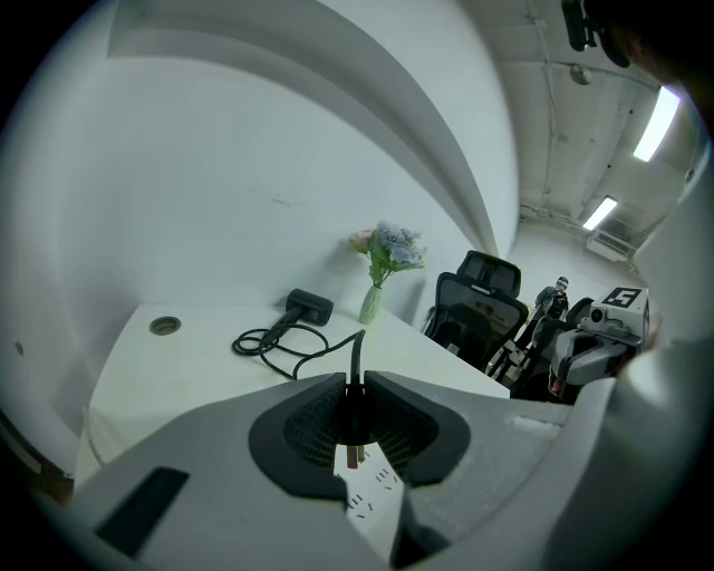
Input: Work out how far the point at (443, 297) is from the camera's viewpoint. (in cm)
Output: That's 98.4 cm.
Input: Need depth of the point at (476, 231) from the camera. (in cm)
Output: It's roughly 145.6 cm from the lens.
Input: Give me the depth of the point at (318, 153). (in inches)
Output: Approximately 15.4 in.
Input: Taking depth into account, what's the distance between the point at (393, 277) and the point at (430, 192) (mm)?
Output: About 480 mm.
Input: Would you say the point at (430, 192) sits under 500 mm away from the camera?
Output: No
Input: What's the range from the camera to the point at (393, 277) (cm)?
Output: 80.4 cm or so.
